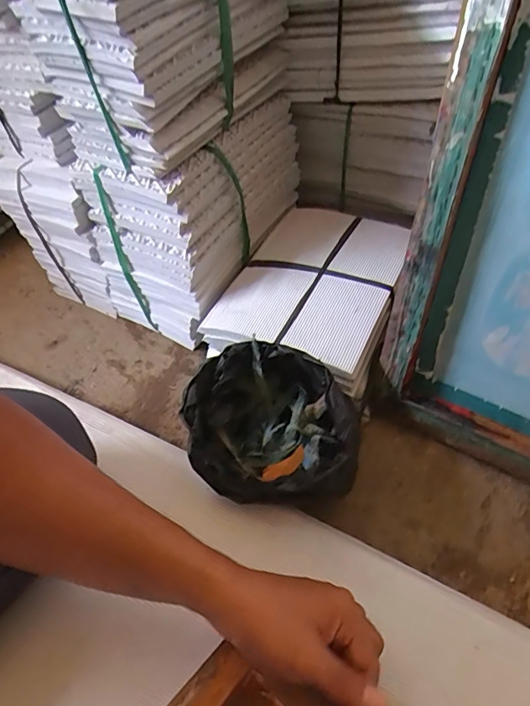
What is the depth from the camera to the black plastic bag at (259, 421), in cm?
49.3
